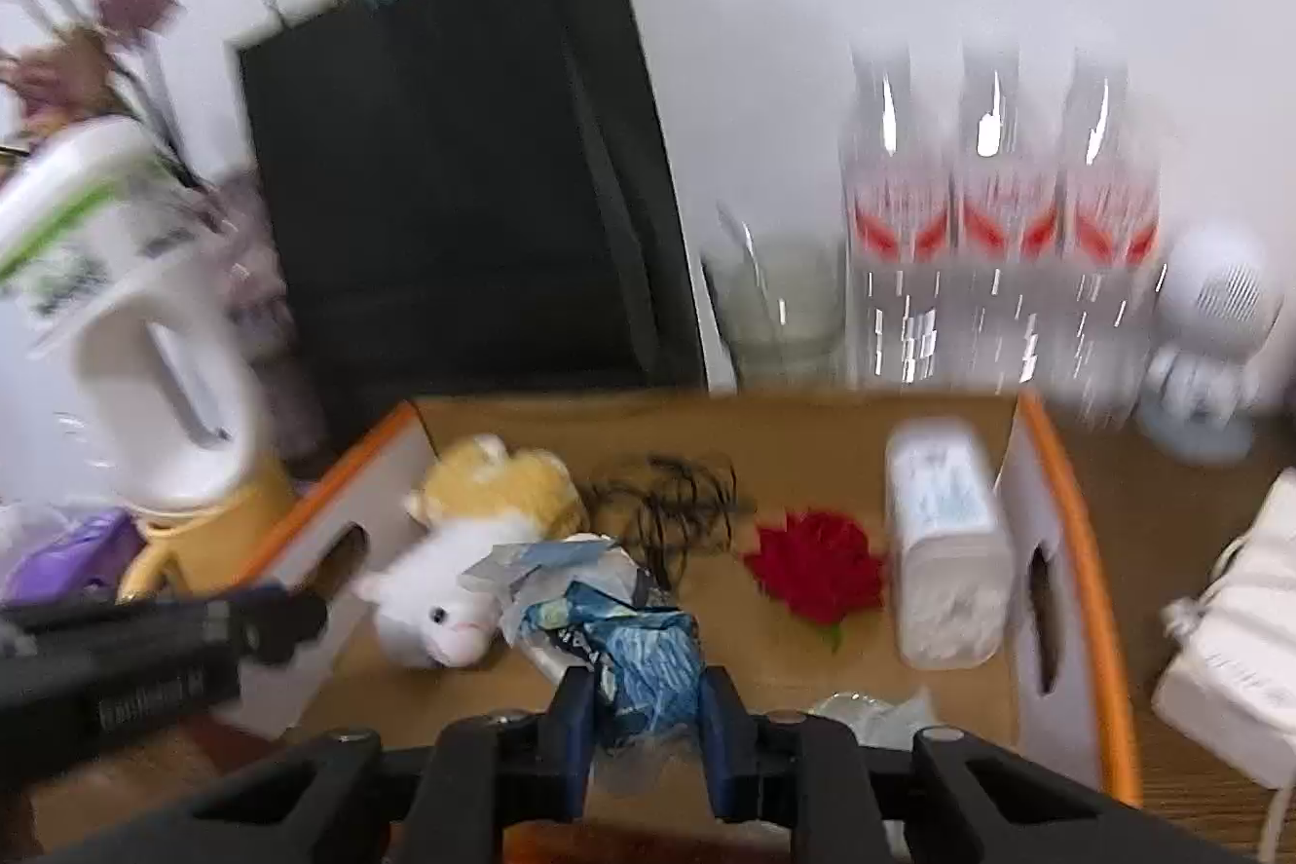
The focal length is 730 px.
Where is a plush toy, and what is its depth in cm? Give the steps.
Pixel: (479, 499)
Edges: (385, 657), (540, 451)
Span in the image = √((540 - 385)² + (657 - 451)²) = 258 px
True span ≈ 11.9 cm
Depth = focal length · true span / span in the image = 730 · 11.9 / 258 = 33.7 cm
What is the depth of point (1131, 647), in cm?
25.0
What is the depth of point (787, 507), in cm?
36.2
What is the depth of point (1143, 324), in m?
0.345
